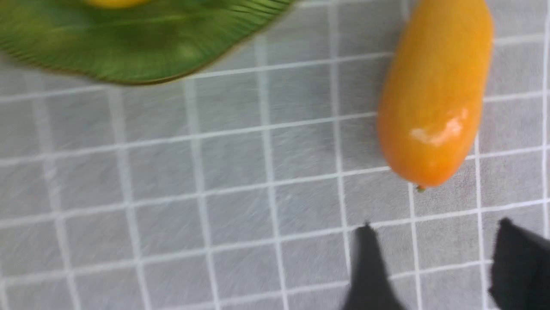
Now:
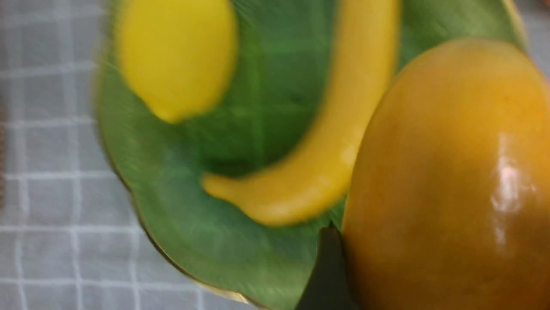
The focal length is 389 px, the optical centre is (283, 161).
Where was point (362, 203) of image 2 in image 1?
moved
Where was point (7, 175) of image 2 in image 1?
out of view
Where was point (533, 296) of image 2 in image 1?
on the gripper
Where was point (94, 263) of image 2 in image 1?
out of view
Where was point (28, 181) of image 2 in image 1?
out of view
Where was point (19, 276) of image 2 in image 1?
out of view
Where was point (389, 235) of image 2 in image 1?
moved
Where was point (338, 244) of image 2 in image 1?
on the gripper
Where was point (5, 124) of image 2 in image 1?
out of view
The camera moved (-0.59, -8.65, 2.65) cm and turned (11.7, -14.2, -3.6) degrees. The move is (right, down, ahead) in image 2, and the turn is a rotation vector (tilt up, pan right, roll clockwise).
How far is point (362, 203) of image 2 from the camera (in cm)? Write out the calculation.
Match in image 1: it moved, so can't triangulate
Depth: about 9.8 cm
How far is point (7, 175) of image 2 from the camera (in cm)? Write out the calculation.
Match in image 1: out of view, so can't triangulate
Depth: about 32.0 cm
